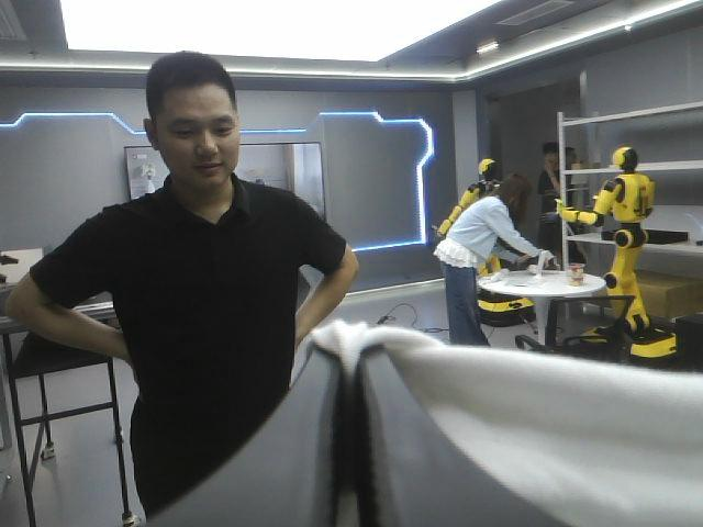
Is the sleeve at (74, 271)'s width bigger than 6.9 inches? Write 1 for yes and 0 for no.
0

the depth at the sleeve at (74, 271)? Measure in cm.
88.0 centimetres.

